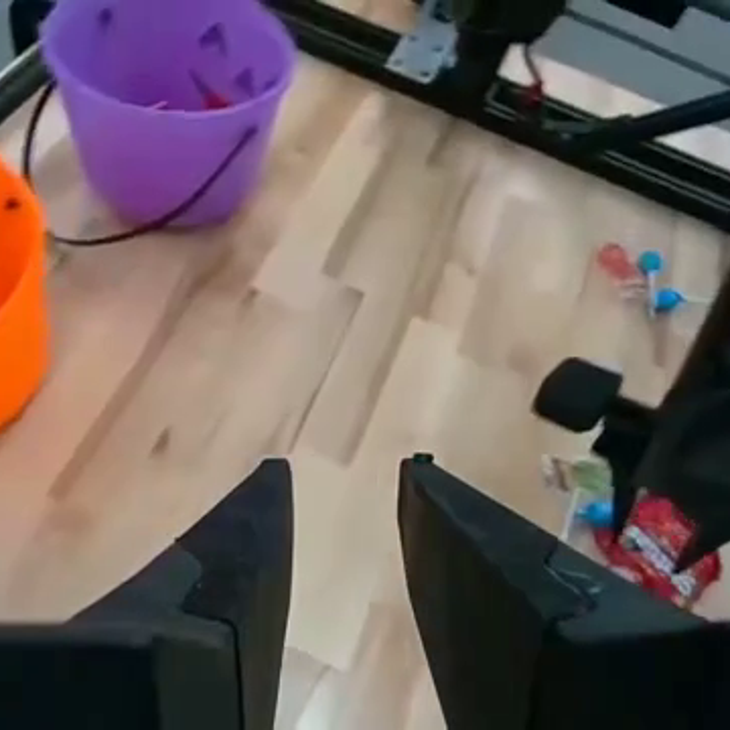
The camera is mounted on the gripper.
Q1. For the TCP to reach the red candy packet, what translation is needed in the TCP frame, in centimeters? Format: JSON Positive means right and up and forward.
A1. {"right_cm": 23.8, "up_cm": -22.5, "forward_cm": 29.3}

